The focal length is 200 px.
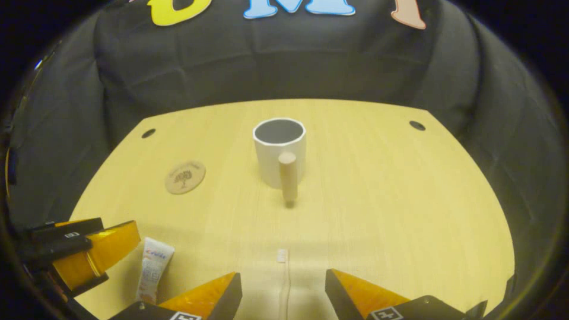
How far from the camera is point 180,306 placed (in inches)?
2.61

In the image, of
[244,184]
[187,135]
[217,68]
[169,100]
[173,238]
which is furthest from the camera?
[169,100]

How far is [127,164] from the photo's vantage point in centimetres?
40.0

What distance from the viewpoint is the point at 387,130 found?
460 mm

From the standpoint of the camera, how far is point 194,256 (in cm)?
21.8

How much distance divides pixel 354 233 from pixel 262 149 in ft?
0.629

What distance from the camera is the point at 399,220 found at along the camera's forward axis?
0.823 ft

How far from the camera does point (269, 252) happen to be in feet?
0.745

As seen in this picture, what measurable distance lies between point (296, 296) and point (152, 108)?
953 mm

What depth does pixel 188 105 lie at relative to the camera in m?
0.711

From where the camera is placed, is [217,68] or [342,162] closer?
[342,162]

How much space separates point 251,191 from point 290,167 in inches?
4.65

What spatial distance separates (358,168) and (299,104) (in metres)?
0.345

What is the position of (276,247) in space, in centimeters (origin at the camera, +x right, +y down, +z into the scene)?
(-1.0, 13.4, 23.3)

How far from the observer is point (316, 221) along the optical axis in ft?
0.869

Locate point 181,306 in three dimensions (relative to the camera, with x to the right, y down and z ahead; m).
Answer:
(-0.062, 0.094, 0.066)

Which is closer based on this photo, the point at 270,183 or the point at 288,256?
the point at 288,256
